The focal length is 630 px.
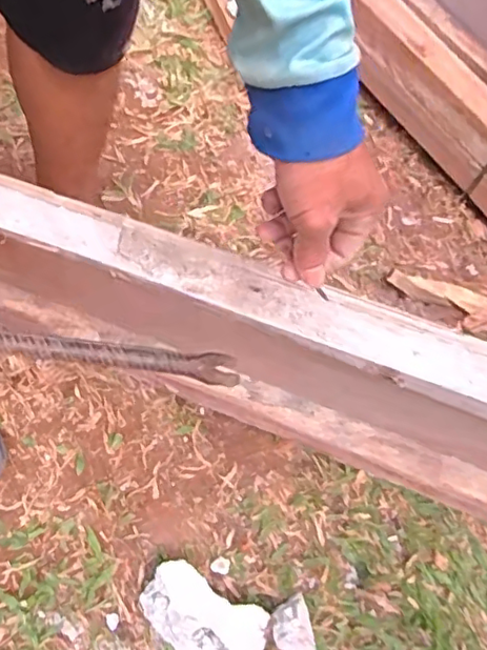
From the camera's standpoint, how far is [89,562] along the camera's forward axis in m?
0.725

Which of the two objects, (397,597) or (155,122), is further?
(155,122)

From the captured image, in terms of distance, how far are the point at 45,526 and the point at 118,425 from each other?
149 mm

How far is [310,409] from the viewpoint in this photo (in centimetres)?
74.3

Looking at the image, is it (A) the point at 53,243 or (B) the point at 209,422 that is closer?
(A) the point at 53,243

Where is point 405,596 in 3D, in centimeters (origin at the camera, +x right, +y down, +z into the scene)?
(19.2, 32.8, 78.5)

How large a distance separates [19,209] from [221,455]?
0.420 metres

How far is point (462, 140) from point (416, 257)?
0.668 ft

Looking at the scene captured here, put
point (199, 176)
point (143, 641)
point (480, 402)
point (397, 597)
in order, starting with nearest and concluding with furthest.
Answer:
1. point (480, 402)
2. point (143, 641)
3. point (397, 597)
4. point (199, 176)

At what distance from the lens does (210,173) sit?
100.6 cm

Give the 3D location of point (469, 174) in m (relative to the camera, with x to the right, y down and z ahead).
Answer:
(0.363, -0.246, 1.072)

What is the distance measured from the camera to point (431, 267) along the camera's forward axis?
1033 millimetres

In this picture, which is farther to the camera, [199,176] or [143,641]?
[199,176]

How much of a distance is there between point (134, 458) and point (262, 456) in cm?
16.6

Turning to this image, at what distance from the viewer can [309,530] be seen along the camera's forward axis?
797mm

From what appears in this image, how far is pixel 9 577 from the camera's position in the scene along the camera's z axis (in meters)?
0.706

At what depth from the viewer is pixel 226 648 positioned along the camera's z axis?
67.5cm

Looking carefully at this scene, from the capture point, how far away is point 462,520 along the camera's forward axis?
84.1 centimetres

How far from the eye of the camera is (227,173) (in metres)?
1.028

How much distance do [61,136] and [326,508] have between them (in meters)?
0.546

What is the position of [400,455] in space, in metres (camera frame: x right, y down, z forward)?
(0.172, 0.146, 0.726)

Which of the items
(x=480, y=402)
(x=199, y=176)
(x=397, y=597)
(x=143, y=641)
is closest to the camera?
(x=480, y=402)

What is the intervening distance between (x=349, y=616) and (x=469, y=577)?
0.538 feet
